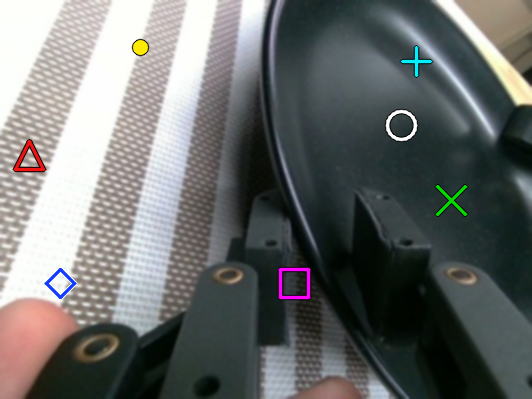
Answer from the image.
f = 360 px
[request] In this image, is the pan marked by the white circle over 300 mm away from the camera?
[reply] No
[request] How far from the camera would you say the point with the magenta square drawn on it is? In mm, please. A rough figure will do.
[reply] About 116 mm
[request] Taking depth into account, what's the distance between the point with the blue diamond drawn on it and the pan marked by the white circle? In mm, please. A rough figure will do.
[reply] About 165 mm
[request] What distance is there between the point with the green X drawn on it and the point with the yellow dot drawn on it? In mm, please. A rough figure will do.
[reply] About 159 mm
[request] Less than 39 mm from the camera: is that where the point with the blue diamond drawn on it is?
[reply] No
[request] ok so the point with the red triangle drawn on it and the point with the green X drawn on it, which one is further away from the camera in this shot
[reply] The point with the green X drawn on it
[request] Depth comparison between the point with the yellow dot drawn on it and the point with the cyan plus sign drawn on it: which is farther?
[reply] The point with the cyan plus sign drawn on it
